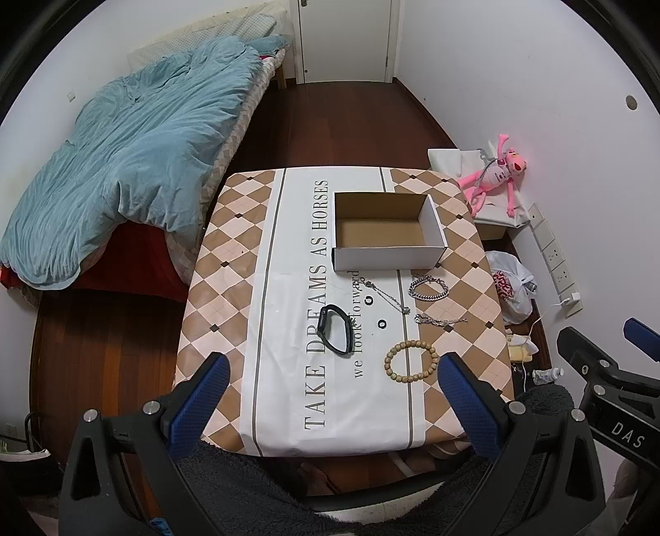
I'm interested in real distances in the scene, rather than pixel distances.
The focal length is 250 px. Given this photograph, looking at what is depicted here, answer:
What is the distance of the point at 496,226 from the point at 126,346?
5.289 feet

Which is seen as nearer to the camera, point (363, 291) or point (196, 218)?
point (363, 291)

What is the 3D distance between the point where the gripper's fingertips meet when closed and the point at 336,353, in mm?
251

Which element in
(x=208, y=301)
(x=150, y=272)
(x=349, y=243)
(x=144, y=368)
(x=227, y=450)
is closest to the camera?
(x=227, y=450)

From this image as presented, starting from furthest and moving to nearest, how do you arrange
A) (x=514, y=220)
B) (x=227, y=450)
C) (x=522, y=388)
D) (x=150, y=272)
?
(x=514, y=220), (x=522, y=388), (x=150, y=272), (x=227, y=450)

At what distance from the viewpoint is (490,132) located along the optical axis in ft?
2.896

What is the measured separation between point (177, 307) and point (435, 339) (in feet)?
3.004

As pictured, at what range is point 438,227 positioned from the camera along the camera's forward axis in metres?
0.389

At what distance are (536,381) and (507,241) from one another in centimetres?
61.7

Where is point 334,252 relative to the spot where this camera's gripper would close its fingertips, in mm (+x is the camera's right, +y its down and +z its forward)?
(4, -77, 250)

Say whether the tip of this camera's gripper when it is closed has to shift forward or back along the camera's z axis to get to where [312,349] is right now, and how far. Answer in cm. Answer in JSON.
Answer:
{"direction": "forward", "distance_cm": 24.2}

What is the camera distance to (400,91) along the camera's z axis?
182.2 cm

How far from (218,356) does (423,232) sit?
446 mm

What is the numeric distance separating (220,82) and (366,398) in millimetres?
1098

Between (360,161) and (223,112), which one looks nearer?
(223,112)

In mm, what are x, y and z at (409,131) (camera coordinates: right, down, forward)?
(524, -1007, 1437)

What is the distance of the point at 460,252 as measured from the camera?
0.451m

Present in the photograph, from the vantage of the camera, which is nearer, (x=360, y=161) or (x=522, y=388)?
(x=522, y=388)

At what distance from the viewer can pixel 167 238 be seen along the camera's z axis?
49.8 centimetres

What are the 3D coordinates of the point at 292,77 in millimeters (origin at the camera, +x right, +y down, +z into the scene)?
(-385, -1962, 1840)

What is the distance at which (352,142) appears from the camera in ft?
4.403

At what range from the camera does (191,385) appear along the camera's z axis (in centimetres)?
7.9

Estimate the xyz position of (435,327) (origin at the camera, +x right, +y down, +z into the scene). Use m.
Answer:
(0.169, 0.077, 0.386)

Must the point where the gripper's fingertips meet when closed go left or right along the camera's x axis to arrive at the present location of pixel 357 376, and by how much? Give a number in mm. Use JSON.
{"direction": "right", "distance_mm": 38}

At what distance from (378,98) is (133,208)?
81.15 inches

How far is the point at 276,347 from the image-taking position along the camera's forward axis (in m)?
0.373

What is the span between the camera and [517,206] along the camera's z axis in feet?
2.636
